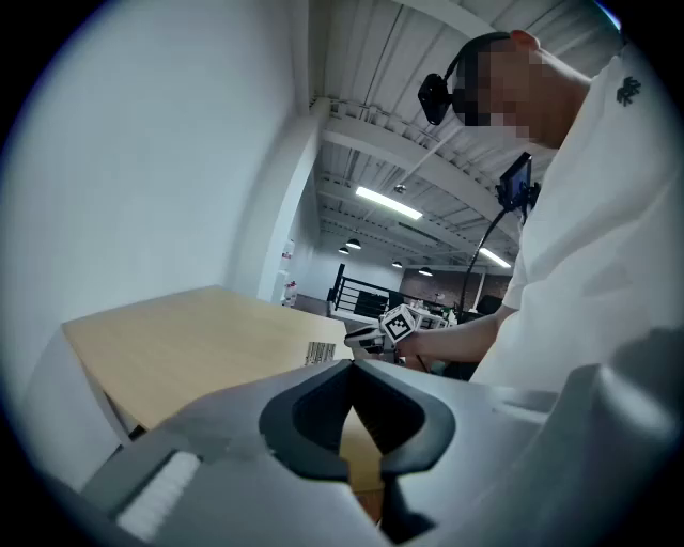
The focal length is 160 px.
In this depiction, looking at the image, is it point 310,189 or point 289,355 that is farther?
point 310,189

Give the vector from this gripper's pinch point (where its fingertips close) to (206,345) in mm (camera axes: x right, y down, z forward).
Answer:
(-479, 185, 318)

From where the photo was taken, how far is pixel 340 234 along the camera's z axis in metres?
4.802

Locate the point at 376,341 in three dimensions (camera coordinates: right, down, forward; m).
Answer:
(0.088, 0.179, 0.421)

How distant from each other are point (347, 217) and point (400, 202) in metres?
2.441

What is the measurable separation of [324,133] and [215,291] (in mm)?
2067

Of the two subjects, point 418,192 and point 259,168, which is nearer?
point 259,168

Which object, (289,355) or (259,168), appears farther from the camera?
(259,168)

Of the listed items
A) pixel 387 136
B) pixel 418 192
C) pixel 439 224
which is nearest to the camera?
pixel 387 136

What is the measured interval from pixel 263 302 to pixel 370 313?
13.286 ft

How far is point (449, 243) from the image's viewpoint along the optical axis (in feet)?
13.377

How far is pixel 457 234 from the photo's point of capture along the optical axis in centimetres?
406.0

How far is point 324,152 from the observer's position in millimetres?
2499

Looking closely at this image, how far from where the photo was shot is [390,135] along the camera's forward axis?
5.353 ft

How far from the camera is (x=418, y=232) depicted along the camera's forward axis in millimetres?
4324

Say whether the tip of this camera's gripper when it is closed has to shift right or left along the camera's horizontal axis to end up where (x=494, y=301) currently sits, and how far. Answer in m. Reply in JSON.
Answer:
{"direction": "right", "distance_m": 1.289}

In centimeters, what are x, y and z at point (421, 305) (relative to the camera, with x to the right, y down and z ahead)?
(179.7, 67.9, 354.4)

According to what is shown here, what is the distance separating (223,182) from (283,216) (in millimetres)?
729

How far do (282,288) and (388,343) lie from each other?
206.8 centimetres

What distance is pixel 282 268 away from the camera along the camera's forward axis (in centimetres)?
228.1

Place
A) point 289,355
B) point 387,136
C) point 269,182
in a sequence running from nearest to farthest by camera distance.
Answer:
1. point 289,355
2. point 269,182
3. point 387,136

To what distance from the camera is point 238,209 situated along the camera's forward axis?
1092mm

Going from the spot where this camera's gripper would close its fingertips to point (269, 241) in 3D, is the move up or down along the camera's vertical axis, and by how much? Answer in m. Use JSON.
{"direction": "up", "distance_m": 0.361}

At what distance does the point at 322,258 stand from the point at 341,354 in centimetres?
422.4

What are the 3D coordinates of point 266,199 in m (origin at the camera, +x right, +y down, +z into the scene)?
(-0.723, -0.713, 1.330)

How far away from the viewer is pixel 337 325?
43.29 inches

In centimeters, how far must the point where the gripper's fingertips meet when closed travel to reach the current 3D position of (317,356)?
39.8
